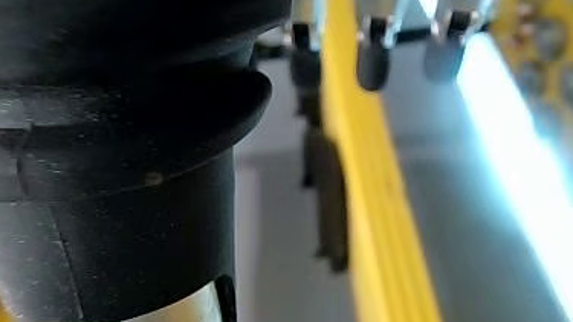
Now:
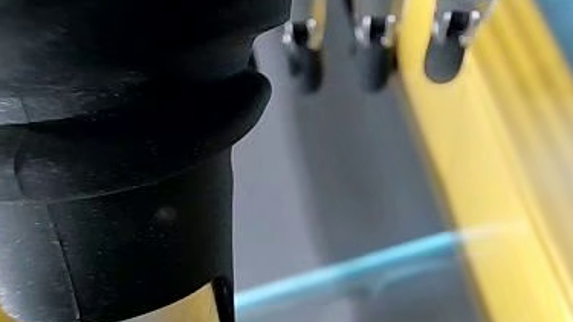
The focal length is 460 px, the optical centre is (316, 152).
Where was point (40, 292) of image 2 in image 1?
on the gripper
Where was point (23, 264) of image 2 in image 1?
on the gripper
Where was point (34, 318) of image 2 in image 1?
on the gripper
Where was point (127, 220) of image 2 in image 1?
on the gripper
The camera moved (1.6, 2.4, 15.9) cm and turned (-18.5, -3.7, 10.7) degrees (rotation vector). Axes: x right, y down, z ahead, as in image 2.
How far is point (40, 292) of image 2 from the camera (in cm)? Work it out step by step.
Match in image 1: it moves with the camera, so can't triangulate
Depth ≈ 7.5 cm
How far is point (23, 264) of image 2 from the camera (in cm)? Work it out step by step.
Match in image 1: it moves with the camera, so can't triangulate
Depth ≈ 7.2 cm
